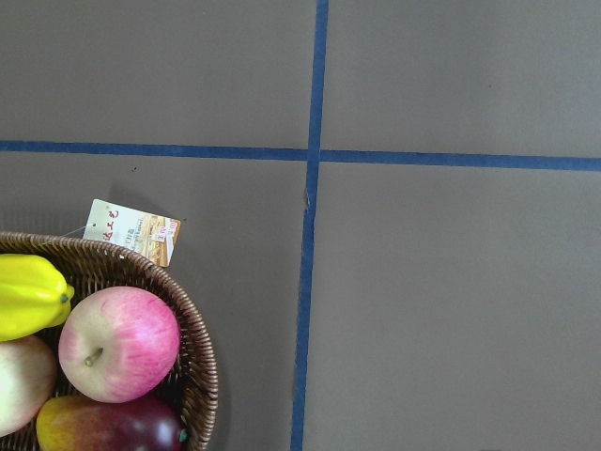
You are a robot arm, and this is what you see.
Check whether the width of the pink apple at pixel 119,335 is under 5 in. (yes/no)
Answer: yes
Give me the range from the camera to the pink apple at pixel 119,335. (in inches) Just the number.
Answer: 11.6
